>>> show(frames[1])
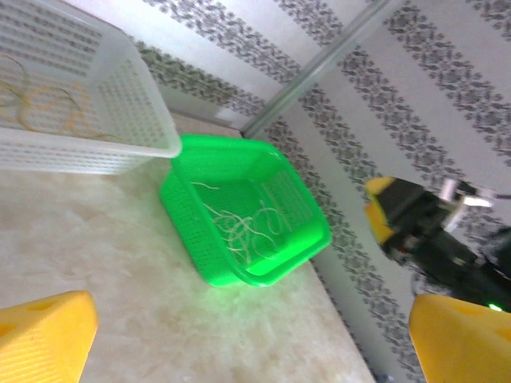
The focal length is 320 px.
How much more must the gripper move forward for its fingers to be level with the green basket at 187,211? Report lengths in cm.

33.1

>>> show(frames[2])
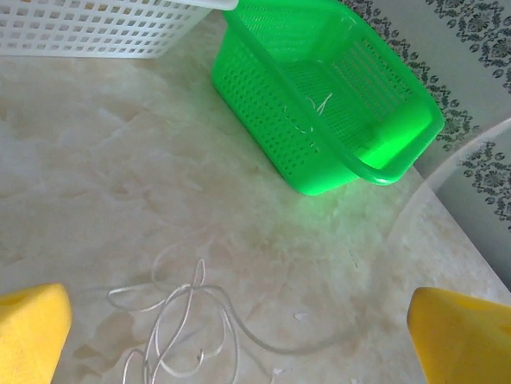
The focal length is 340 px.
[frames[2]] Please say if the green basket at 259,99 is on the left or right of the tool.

right

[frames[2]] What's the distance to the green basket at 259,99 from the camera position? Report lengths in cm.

34.8

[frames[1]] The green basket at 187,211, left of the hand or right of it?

left

